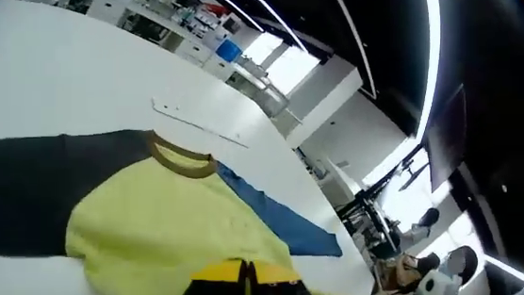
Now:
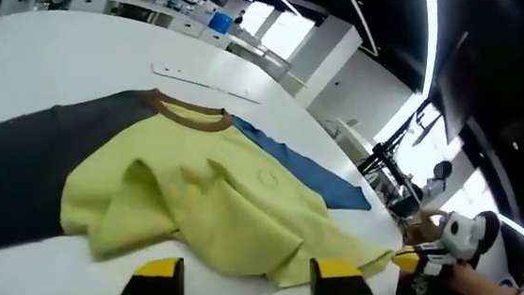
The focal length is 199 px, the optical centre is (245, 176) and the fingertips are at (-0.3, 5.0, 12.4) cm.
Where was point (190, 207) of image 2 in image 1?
[171, 249]
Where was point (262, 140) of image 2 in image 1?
[241, 188]
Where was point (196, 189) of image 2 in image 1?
[177, 233]
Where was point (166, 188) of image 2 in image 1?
[151, 229]
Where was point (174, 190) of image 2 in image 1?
[158, 232]
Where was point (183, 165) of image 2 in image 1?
[168, 209]
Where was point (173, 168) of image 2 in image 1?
[160, 211]
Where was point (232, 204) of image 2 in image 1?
[206, 249]
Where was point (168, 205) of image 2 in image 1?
[152, 246]
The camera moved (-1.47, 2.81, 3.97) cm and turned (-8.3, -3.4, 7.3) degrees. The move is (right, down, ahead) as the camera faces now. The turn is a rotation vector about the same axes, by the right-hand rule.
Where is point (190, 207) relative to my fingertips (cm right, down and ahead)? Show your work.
Match in image 1: (171, 249)
Lens distortion: too large to triangulate
Depth by eye ~ 14.4 cm
Right of the camera = (x - centre x) * depth / focal length = (190 - 245) * 14.4 / 199 = -4.0 cm
Down from the camera = (y - centre y) * depth / focal length = (207 - 176) * 14.4 / 199 = 2.2 cm
Offset = (right, down, depth) - fingertips = (-4.0, 2.2, 14.4) - (-0.3, 5.0, 12.4) = (-3.7, -2.8, 2.0) cm
Is that point where the fingertips would close? no
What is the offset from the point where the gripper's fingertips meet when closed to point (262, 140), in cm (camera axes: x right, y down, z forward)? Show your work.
Match in image 1: (241, 188)
Lens distortion: small
Corrected for the turn = (241, 188) rotated by (8.3, 3.4, -7.3) degrees = (253, 159)
Shift in y = 159 - 140 = 19 px
Pixels from centre = 159 - 176 = -17 px
Depth = (focal length * move down - pixels from centre * move ahead) / shift = (199 * 2.81 - (-17) * 3.97) / 19 = (559.19 - (-67.49)) / 19 = 626.68 / 19 = 33.0 cm
Right of the camera = (x - centre x) * depth / focal length = (262 - 245) * 33.0 / 199 = 2.8 cm
Down from the camera = (y - centre y) * depth / focal length = (140 - 176) * 33.0 / 199 = -6.0 cm
Offset = (right, down, depth) - fingertips = (2.8, -6.0, 33.0) - (-0.3, 5.0, 12.4) = (3.1, -11.0, 20.6) cm
Is that point where the fingertips would close? no
